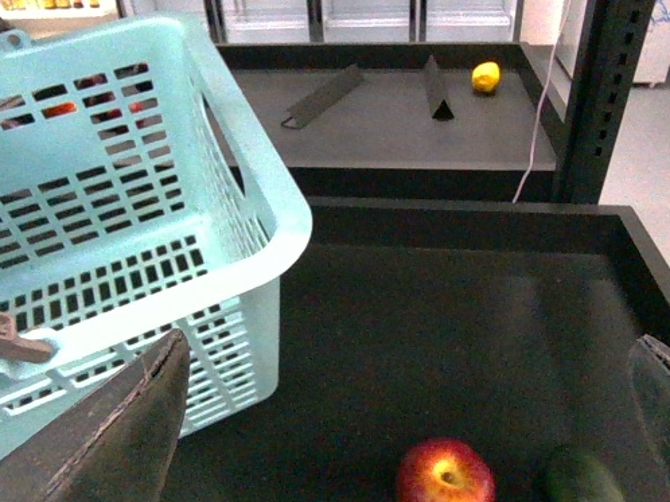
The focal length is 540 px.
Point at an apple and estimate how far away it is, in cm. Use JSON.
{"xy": [445, 490], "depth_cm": 41.8}
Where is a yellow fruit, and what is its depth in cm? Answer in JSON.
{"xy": [486, 77], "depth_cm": 129.2}
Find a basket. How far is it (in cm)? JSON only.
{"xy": [97, 253], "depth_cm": 48.4}
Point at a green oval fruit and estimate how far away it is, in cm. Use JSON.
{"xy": [587, 498], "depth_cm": 43.0}
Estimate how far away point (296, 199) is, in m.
0.270
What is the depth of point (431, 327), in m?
0.663
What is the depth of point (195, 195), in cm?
50.0
